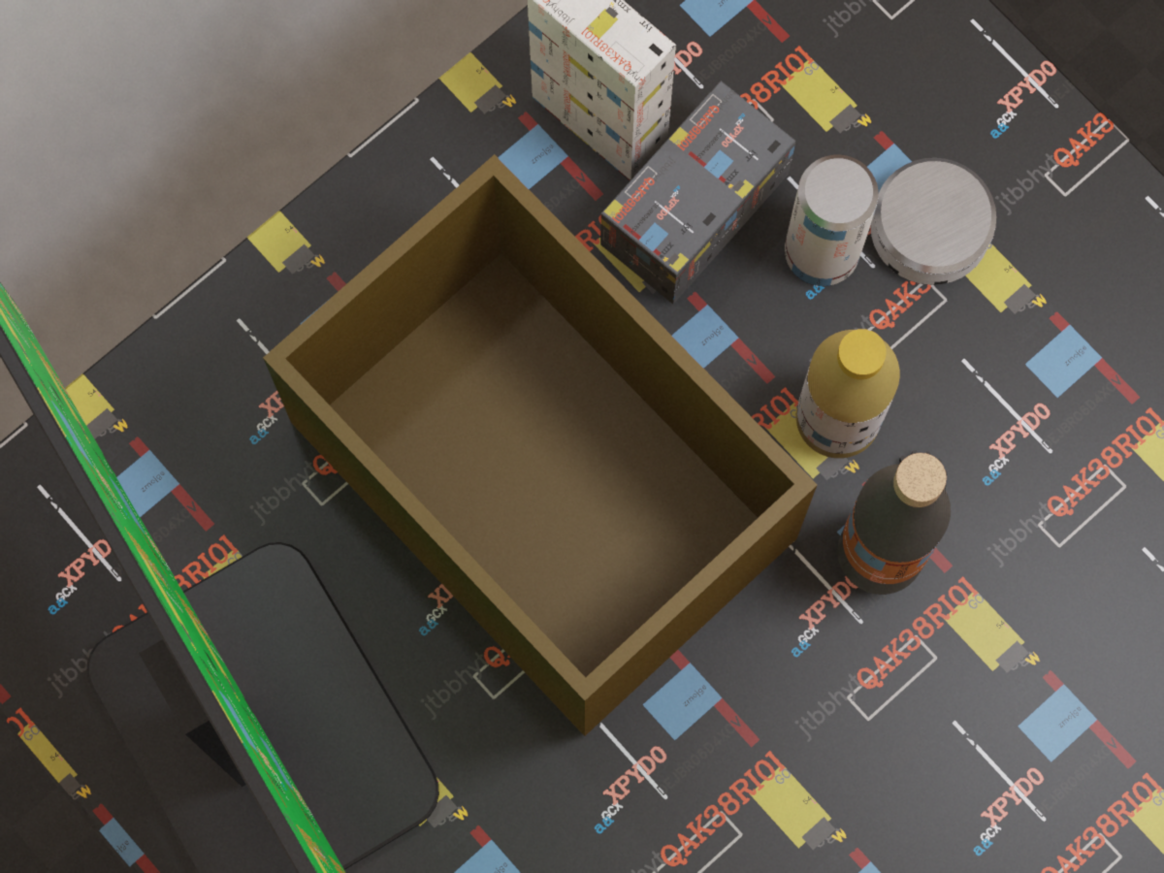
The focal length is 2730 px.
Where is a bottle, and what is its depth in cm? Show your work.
Location: (895, 525)
Edge pixels: (855, 501), (938, 543)
Apparent size = √((938 - 855)² + (543 - 501)²) = 93 px
Physical size ≈ 5.9 cm
Distance from the camera = focal length · physical size / apparent size = 2730 · 5.9 / 93 = 173.2 cm
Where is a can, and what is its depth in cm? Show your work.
Location: (830, 219)
Edge pixels: (793, 211), (867, 229)
Apparent size = √((867 - 793)² + (229 - 211)²) = 76 px
Physical size ≈ 5.1 cm
Distance from the camera = focal length · physical size / apparent size = 2730 · 5.1 / 76 = 183.2 cm
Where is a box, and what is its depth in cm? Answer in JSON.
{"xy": [603, 77], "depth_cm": 179.6}
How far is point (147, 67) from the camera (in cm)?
216.7
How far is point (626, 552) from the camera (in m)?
1.878
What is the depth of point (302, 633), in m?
1.858
